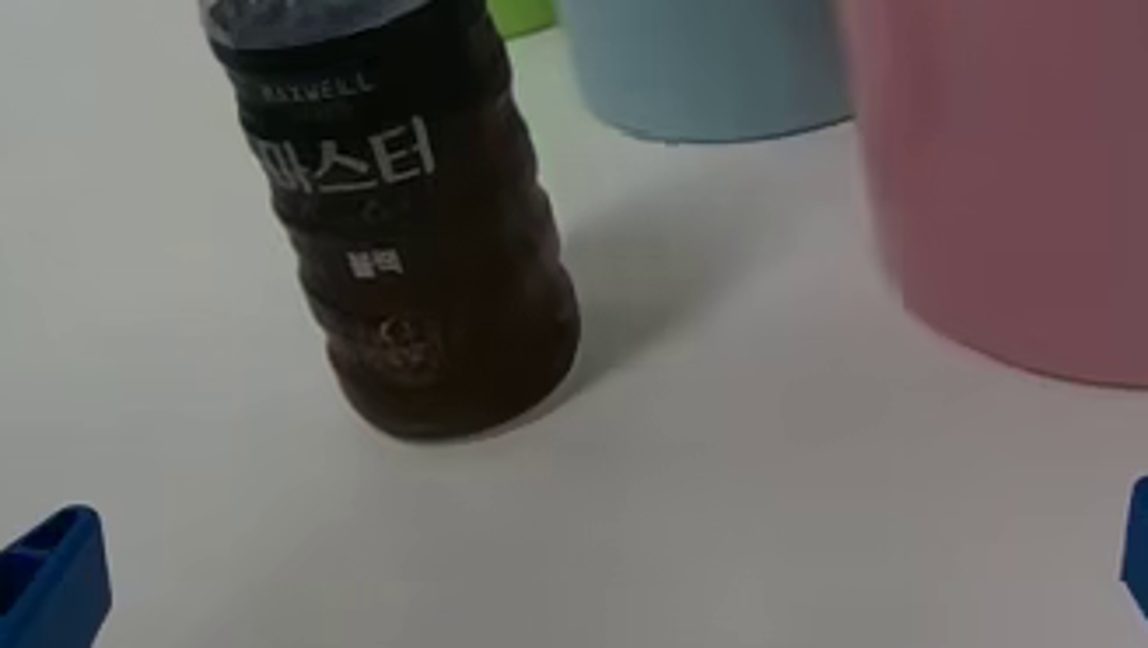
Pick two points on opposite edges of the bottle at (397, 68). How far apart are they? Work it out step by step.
Actual size ≈ 6.5 cm
Endpoints: (238, 115), (500, 38)
Size in pixels = sqrt((500 - 238)^2 + (115 - 38)^2) = 273 px
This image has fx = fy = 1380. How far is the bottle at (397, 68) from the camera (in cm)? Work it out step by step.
Distance = focal length * actual size / size in pixels = 1380 * 6.5 / 273 = 32.9 cm
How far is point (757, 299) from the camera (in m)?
0.397
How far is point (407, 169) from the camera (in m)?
0.326
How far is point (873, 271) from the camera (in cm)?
39.6
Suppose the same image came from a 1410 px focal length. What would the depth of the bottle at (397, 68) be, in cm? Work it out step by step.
Distance = focal length * actual size / size in pixels = 1410 * 6.5 / 273 = 33.6 cm
